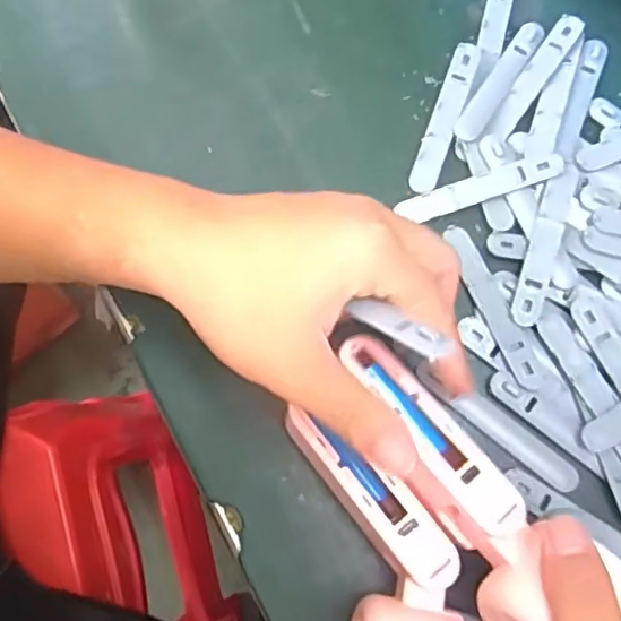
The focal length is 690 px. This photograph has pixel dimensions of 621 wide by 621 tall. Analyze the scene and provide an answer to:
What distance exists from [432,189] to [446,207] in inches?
0.50

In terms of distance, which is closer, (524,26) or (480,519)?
(480,519)

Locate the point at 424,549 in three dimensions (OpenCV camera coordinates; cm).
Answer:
(4.9, 10.3, 30.5)

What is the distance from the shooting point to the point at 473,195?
15.04 inches

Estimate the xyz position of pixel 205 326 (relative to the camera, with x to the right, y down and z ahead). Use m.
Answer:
(-0.044, 0.006, 0.284)

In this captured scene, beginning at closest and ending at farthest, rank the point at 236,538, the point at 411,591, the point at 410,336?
the point at 410,336
the point at 411,591
the point at 236,538

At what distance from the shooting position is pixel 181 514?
0.853 meters

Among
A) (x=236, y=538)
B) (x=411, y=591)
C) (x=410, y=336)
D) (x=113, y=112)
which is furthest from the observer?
(x=113, y=112)

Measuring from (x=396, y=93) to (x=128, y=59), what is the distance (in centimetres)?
16.1

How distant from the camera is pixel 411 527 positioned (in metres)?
0.308

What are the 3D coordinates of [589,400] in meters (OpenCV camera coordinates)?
(0.140, 0.045, 0.355)

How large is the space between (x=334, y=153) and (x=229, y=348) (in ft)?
0.526

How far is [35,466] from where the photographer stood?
0.551 m

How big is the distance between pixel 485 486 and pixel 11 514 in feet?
1.305

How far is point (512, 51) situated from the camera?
409mm

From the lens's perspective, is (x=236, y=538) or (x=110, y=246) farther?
(x=236, y=538)

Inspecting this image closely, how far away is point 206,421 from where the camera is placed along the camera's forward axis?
0.357 m

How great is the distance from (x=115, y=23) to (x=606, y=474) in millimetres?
371

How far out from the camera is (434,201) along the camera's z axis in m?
0.383

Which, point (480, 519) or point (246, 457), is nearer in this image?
point (480, 519)

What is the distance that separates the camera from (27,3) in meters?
0.405

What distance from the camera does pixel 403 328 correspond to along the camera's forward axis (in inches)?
10.77

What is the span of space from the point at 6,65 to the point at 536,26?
1.054 feet
